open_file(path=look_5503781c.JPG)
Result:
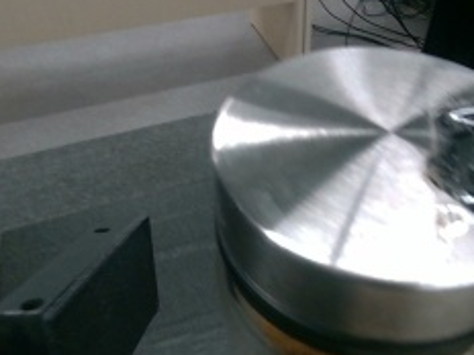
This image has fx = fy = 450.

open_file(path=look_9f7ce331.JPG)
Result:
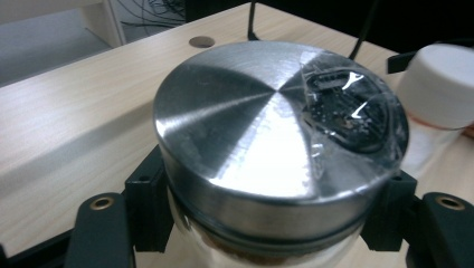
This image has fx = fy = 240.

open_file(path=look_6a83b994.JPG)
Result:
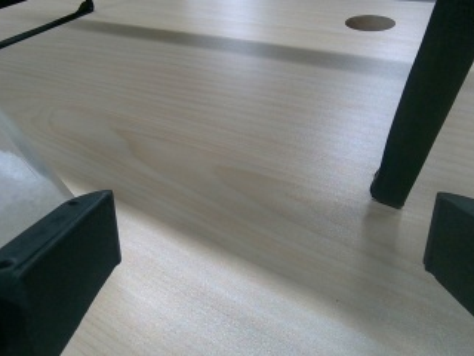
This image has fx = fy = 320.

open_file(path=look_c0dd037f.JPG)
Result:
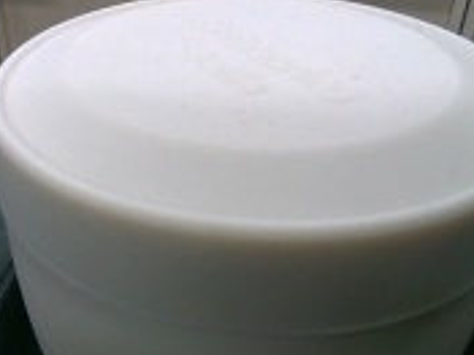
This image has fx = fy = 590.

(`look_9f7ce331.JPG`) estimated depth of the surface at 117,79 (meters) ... 0.35
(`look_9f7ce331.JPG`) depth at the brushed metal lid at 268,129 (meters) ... 0.06
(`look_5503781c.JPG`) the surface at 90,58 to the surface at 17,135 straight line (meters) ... 0.57
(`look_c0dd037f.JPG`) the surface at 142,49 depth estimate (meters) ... 0.07
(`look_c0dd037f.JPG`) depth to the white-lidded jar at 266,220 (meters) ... 0.05
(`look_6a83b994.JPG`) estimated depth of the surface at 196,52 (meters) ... 0.29
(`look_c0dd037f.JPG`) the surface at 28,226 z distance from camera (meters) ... 0.06
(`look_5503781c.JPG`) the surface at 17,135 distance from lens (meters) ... 1.81
